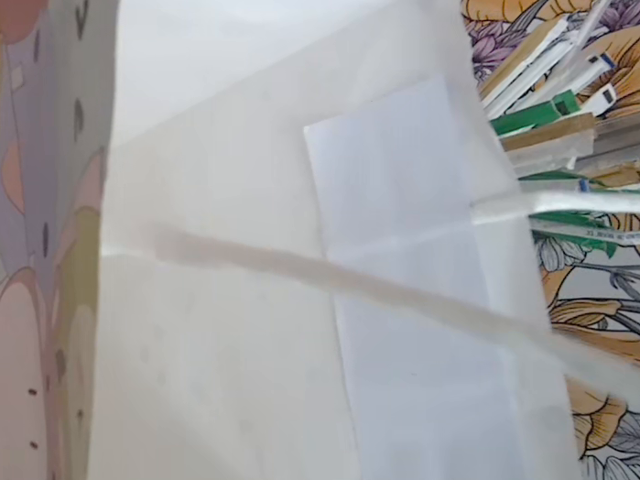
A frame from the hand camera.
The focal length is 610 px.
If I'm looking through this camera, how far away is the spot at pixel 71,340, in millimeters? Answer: around 84 mm
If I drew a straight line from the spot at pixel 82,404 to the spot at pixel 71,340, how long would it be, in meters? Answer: around 0.011 m
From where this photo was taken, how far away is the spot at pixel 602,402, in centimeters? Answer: around 88.9 cm
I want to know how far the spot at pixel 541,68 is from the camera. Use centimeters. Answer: around 52.4 cm
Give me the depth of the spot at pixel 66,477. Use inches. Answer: around 3.3 in
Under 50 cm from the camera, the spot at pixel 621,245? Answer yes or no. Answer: no
